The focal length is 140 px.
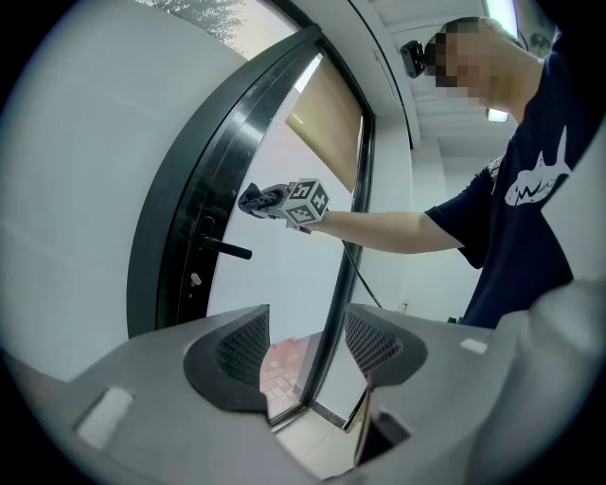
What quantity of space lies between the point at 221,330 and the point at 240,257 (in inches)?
10.84

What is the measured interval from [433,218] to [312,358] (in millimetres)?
1007

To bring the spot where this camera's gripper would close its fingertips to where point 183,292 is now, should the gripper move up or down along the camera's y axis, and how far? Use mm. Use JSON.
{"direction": "down", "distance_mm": 60}

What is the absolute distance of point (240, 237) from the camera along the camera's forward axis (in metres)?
0.39

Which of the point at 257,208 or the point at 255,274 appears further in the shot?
the point at 255,274

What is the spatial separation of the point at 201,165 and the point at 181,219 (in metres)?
0.12

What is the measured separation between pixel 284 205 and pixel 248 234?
188 millimetres

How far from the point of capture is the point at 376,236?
1.008 ft

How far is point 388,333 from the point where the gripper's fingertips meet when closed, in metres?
0.07

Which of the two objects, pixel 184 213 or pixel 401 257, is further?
pixel 401 257

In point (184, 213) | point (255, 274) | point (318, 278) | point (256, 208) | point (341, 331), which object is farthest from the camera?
point (341, 331)

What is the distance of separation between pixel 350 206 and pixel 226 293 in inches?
31.69

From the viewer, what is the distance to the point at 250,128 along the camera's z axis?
33.4 cm

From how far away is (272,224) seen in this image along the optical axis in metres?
0.47

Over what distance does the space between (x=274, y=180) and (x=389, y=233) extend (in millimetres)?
383

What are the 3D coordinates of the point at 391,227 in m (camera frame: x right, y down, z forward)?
(0.194, -0.030, 0.292)

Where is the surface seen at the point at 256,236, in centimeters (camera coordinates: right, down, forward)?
(-15.1, -1.5, 42.6)

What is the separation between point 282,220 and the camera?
0.50m

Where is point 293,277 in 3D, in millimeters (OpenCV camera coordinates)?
(-48, 144, 561)

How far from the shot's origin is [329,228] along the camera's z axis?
13.38 inches

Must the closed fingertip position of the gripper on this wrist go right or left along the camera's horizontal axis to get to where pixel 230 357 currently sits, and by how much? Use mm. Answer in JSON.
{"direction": "left", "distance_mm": 42}

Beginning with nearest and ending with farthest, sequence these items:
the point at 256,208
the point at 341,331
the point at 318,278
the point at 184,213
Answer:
1. the point at 184,213
2. the point at 256,208
3. the point at 318,278
4. the point at 341,331

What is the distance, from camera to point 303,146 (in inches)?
20.87

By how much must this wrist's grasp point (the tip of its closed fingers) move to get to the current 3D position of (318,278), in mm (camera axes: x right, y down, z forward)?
(59, 129, 585)

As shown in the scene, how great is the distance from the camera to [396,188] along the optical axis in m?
0.89

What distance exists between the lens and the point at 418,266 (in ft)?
3.17
